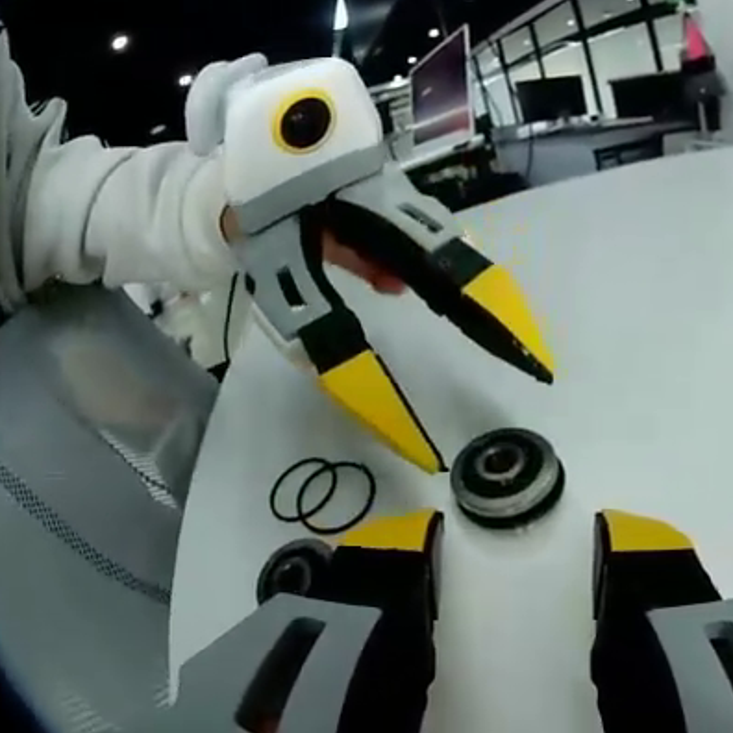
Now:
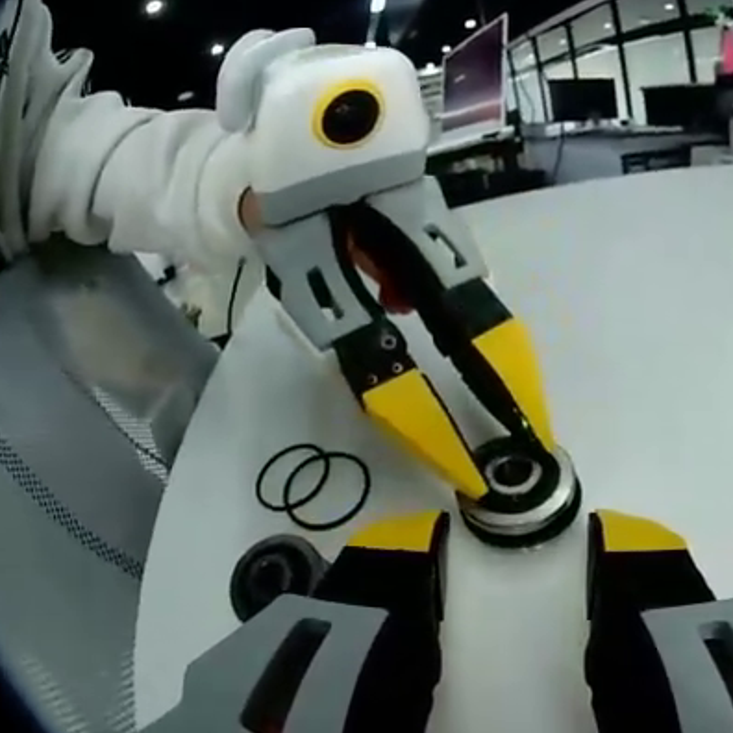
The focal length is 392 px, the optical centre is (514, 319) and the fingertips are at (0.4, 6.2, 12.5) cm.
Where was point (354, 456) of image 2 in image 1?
[358, 464]
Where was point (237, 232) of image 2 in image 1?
[221, 247]
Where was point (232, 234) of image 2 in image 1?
[217, 250]
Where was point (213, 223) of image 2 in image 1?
[199, 243]
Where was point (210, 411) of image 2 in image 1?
[218, 436]
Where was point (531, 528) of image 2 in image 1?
[520, 509]
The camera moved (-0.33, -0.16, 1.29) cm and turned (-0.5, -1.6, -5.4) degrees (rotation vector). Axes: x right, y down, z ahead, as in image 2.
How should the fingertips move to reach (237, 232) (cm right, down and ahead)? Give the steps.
Match in image 1: (221, 247)
Lens distortion: too large to triangulate
Depth by eye ≈ 16.0 cm
Right of the camera ≈ -14.1 cm
Down from the camera ≈ -4.5 cm
From the fingertips = (right, down, depth) - fingertips = (-14.1, -4.5, 16.0) - (0.4, 6.2, 12.5) = (-14.5, -10.7, 3.5) cm
Between the fingers? no
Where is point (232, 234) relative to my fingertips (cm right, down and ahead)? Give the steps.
Match in image 1: (217, 250)
Lens distortion: too large to triangulate
Depth by eye ≈ 16.1 cm
Right of the camera ≈ -14.6 cm
Down from the camera ≈ -4.4 cm
From the fingertips = (right, down, depth) - fingertips = (-14.6, -4.4, 16.1) - (0.4, 6.2, 12.5) = (-15.0, -10.6, 3.6) cm
Between the fingers? no
